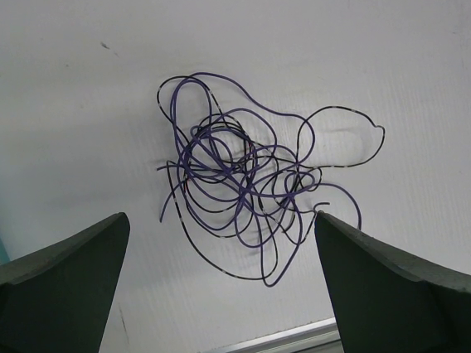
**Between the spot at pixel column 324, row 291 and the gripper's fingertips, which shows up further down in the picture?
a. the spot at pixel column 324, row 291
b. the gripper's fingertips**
a. the spot at pixel column 324, row 291

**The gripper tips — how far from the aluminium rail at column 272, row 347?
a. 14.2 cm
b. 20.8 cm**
b. 20.8 cm

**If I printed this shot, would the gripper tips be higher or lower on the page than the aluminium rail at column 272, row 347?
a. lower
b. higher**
b. higher

